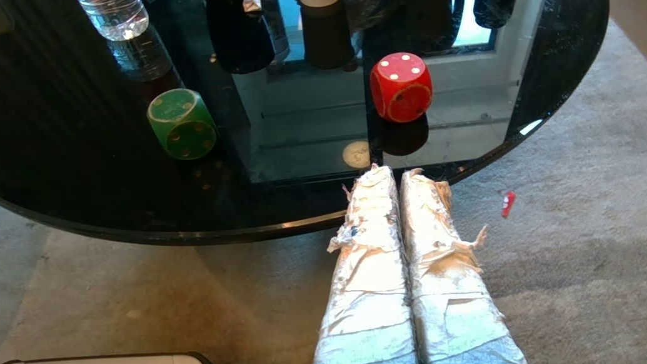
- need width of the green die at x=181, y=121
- 4.8 centimetres
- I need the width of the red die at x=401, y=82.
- 5.6 centimetres
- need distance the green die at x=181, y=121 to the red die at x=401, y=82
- 19.5 centimetres
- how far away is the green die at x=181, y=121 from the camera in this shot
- 34.6 centimetres
